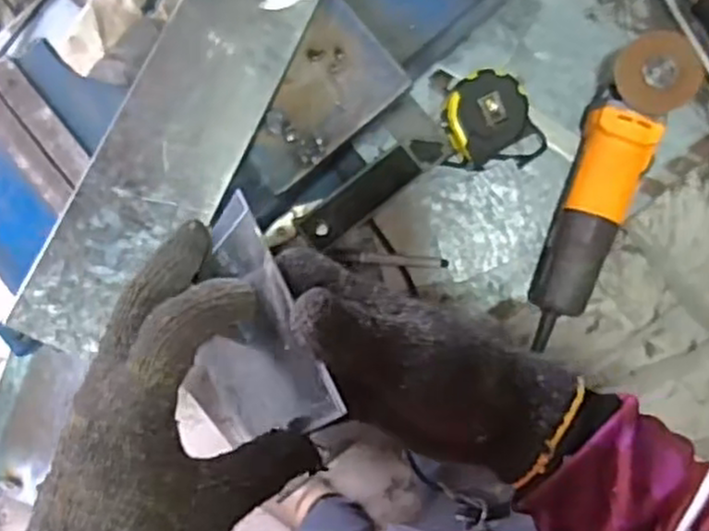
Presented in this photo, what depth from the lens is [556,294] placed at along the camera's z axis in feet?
2.48

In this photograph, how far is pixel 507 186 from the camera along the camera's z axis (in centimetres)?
80.1

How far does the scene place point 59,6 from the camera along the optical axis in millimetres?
802

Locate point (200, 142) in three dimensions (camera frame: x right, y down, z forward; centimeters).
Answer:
(-12.1, -9.4, 56.2)

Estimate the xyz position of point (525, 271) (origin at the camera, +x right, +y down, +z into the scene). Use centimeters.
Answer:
(17.7, 0.8, 79.9)

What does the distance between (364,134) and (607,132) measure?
0.795 feet

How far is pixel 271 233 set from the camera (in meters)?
0.79

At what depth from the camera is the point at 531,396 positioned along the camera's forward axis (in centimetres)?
34.3

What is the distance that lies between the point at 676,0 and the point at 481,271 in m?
0.81

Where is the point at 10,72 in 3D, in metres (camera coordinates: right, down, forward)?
(-0.264, -0.147, 0.545)

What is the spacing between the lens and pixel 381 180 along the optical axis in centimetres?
78.8

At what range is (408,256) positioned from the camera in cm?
79.4

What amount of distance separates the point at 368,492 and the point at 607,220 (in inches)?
30.43

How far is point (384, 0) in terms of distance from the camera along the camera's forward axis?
2.127 ft

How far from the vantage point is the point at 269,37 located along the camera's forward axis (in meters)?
0.59

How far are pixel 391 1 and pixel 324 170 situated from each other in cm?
21.0

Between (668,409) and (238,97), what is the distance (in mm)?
1055
